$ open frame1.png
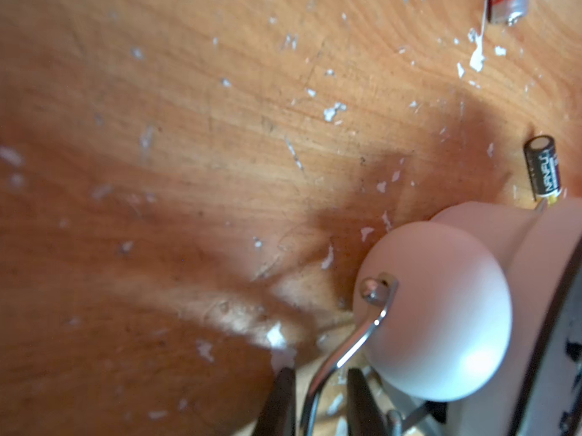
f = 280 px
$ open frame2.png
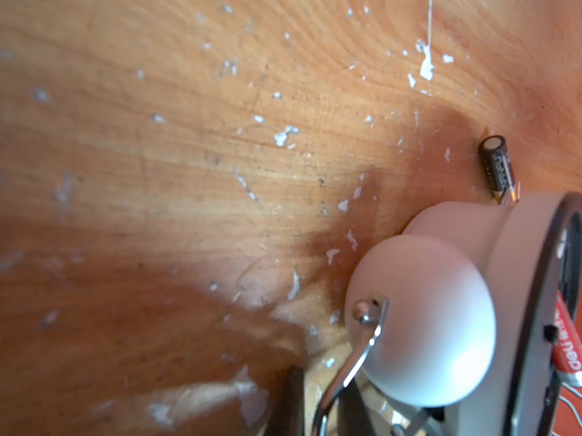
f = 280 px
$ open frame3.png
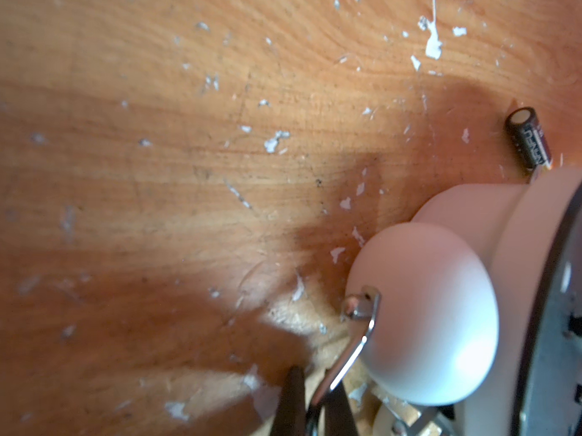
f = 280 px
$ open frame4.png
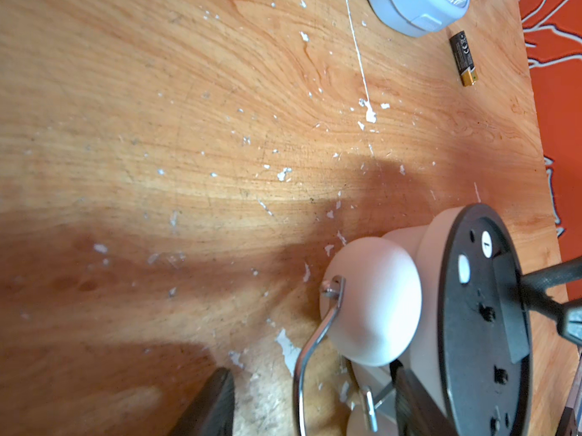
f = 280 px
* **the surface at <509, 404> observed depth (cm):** 12
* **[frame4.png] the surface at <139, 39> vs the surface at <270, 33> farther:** surface at <270, 33>
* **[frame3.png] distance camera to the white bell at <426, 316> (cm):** 7
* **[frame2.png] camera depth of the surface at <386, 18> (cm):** 10
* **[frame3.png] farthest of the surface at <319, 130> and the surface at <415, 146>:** surface at <415, 146>
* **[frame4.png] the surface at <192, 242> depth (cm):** 11
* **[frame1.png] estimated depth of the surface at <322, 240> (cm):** 9
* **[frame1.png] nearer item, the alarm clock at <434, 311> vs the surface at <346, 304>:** alarm clock at <434, 311>
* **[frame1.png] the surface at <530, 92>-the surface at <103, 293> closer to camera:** surface at <103, 293>
